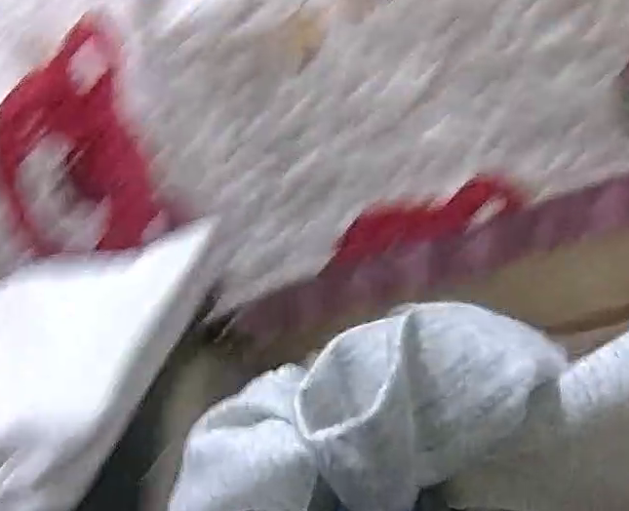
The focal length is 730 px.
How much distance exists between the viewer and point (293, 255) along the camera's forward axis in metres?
0.631

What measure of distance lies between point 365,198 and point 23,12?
14.39 inches

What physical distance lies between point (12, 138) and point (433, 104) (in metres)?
0.392

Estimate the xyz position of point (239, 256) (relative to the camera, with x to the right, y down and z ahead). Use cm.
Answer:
(-6.6, 0.1, 64.0)

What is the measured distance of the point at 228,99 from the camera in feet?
1.944

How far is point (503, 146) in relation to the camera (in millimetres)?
569

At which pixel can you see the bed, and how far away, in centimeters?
(363,30), 55.6 centimeters

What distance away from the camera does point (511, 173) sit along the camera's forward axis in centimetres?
57.5

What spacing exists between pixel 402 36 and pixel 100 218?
0.316 m

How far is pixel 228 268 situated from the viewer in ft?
2.114

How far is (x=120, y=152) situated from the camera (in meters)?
0.626

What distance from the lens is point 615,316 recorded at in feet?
2.003

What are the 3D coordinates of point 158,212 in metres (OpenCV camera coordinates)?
(-0.139, -0.040, 0.639)

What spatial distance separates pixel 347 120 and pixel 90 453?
1.140 ft

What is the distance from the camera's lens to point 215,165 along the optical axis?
614 millimetres
